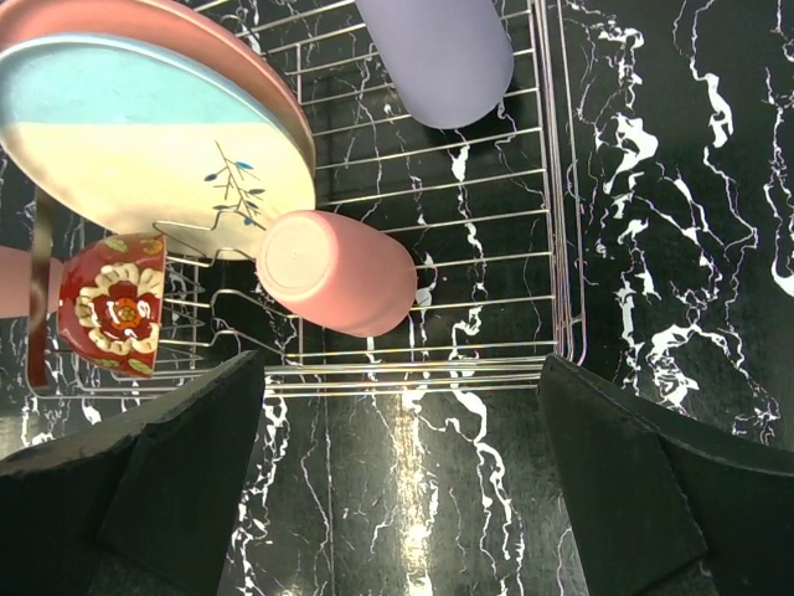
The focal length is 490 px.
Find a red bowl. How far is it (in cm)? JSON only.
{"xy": [114, 282], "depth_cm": 33.0}
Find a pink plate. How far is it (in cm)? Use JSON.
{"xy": [164, 24], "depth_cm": 25.5}
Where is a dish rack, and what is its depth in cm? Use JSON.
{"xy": [489, 224], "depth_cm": 36.8}
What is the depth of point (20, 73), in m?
0.271
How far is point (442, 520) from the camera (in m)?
0.357
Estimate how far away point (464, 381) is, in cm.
35.9
